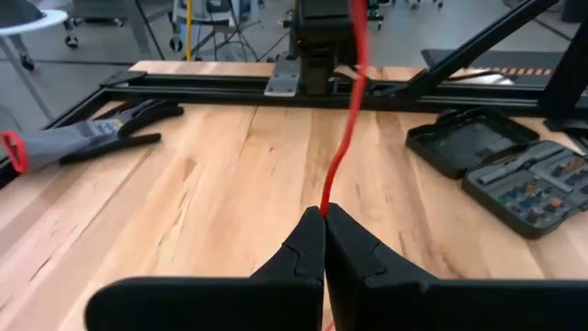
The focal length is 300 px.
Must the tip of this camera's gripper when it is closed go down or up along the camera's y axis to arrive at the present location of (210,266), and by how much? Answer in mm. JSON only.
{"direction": "down", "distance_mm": 71}

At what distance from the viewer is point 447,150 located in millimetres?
383

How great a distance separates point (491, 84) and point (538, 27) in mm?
3650

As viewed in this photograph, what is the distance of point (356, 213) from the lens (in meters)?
0.318

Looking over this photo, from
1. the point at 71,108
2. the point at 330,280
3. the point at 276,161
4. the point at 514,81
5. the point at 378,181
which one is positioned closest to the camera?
the point at 330,280

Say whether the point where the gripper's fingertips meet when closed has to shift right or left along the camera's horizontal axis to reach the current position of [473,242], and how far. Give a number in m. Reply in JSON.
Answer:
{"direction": "right", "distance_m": 0.163}

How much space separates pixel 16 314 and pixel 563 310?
13.77 inches

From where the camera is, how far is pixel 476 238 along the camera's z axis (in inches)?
11.48

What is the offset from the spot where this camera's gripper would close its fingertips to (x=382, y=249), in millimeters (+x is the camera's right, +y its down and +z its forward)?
(10, 0, -39)

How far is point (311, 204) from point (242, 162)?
115 mm

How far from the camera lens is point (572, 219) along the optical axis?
306 millimetres

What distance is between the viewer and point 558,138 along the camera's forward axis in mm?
414

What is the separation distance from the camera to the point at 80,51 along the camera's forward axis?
3.025 metres

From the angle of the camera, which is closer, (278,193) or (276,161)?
(278,193)

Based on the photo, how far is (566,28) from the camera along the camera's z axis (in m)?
3.026

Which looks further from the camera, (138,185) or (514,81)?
(514,81)

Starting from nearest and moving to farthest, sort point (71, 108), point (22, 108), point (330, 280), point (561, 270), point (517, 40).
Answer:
point (330, 280)
point (561, 270)
point (71, 108)
point (22, 108)
point (517, 40)

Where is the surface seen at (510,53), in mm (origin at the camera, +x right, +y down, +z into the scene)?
(1859, -997, 2559)

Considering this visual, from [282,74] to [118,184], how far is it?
31.5cm

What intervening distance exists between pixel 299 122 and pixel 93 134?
29.2cm

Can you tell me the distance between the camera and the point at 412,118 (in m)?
0.460

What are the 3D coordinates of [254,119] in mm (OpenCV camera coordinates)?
(-67, -78, 468)

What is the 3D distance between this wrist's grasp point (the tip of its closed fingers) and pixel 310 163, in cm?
27.7

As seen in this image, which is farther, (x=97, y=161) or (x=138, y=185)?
(x=97, y=161)

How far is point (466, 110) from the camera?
445mm

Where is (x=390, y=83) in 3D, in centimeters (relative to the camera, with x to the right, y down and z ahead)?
(16.3, -14.7, 51.2)

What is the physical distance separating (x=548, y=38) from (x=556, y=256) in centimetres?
361.6
